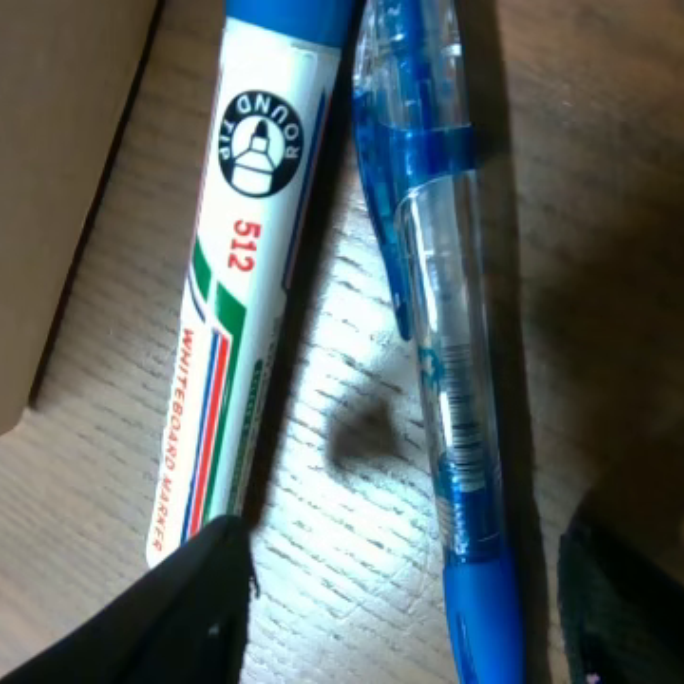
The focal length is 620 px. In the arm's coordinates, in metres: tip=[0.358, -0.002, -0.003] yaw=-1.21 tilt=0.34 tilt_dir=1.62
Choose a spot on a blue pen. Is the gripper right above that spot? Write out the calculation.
Blue pen: pixel (411, 95)
Going straight down, the gripper lands at: (419, 531)
Gap right in the image ≈ 0.002 m
Gap up in the image ≈ 0.068 m
Image right, in the arm's axes = (cos(yaw), sin(yaw)) = (cos(-1.21), sin(-1.21)) = (0.353, -0.936)
Image up, in the arm's axes = (-sin(yaw), cos(yaw)) = (0.936, 0.353)
Move = gap right * image right + gap up * image up = 0.002 * (0.353, -0.936) + 0.068 * (0.936, 0.353) = (0.064, 0.022) m
Target = tip + move = (0.358, -0.002) + (0.064, 0.022) = (0.422, 0.020) m
Distance to move = sqrt(0.064^2 + 0.022^2) = 0.068 m
Lined up (within 0.02 m)? 0.068 >= 0.02, so no
